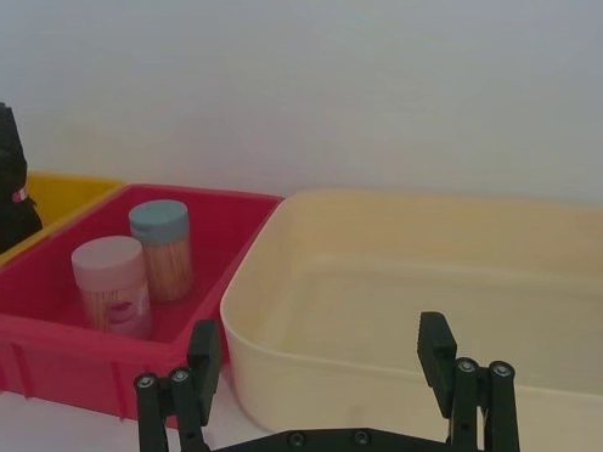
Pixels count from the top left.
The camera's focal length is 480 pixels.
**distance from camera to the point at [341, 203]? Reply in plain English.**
Relative to the camera, the point at [341, 203] sits at a depth of 18.7 inches.

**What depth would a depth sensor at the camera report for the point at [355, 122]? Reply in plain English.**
The estimated depth of the point at [355, 122] from the camera is 19.4 inches.

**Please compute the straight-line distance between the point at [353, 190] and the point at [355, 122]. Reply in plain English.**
Going straight from the point at [353, 190] to the point at [355, 122] covers 3.0 inches.

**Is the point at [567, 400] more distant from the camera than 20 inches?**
No.

